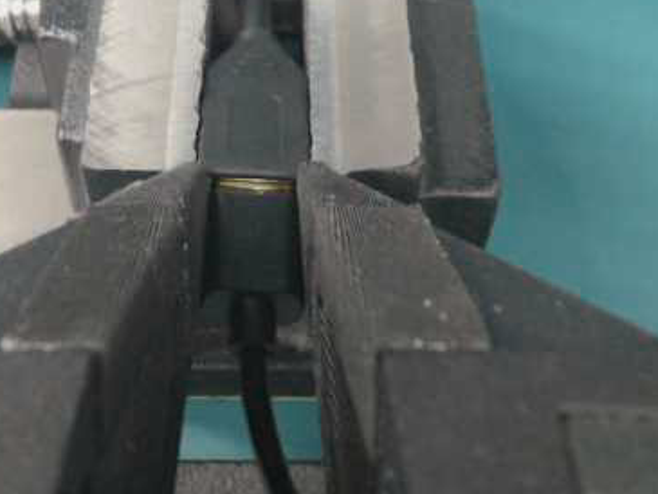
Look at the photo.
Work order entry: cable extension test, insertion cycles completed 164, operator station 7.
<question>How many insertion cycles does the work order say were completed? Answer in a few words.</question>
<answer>164 cycles</answer>
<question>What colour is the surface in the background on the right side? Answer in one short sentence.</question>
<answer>The surface is teal.</answer>
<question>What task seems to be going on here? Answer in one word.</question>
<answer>Plugging</answer>
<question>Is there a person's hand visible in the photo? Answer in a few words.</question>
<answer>No, none is visible.</answer>
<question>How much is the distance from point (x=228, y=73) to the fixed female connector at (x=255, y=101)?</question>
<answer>0.8 centimeters</answer>
